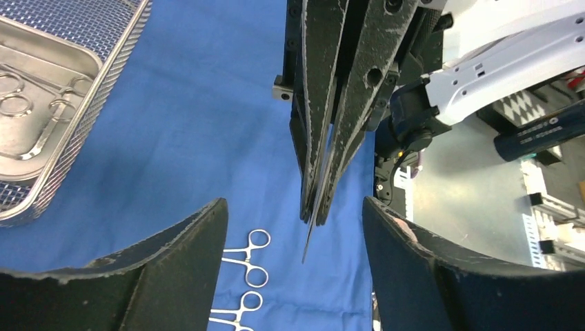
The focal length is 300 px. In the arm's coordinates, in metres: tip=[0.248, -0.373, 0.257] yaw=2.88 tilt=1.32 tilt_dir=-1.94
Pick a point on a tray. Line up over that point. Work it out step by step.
Tray: at (50, 68)
Spot straight below the gripper: (213, 258)
Gap right in the picture ≈ -0.207 m
Gap up in the picture ≈ 0.196 m
Picture right, in the arm's axes = (cos(yaw), sin(yaw)) = (cos(2.88), sin(2.88)) = (-0.966, 0.259)
Picture up, in the arm's axes = (-sin(yaw), cos(yaw)) = (-0.259, -0.966)
Move = gap right × picture right + gap up × picture up = -0.207 × (-0.966, 0.259) + 0.196 × (-0.259, -0.966) = (0.149, -0.243) m
Target = tip + move = (0.248, -0.373) + (0.149, -0.243) = (0.397, -0.616) m
Length of the move = √(0.149² + (-0.243)²) = 0.285 m
Lined up before moving (within 0.02 m)? 0.285 ≥ 0.02, so no
